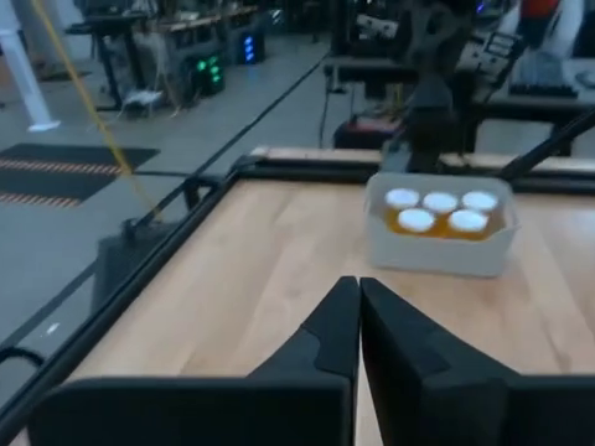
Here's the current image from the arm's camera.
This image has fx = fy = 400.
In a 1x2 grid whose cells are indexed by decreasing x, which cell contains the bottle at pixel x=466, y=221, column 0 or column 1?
Column 0.
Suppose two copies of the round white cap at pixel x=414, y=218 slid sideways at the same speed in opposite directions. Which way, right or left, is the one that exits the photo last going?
Left.
